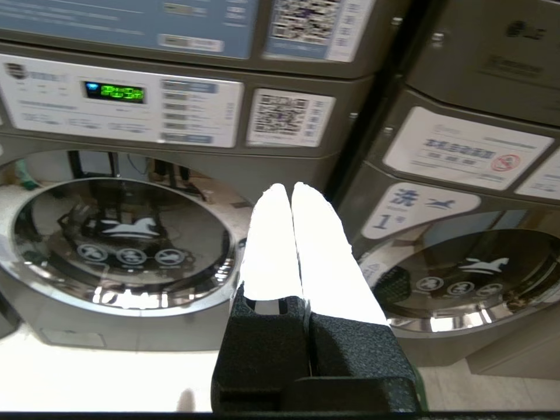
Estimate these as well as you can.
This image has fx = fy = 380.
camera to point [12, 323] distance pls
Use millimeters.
Close to 1054 millimeters.

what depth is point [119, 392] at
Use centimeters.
Its depth is about 107.5 centimeters.

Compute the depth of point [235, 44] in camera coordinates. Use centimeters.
Its depth is about 40.7 centimeters.

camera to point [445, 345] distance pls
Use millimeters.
It's roughly 1133 millimeters from the lens.

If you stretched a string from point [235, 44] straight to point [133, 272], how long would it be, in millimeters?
approx 549 millimeters

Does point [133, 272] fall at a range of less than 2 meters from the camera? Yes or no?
Yes

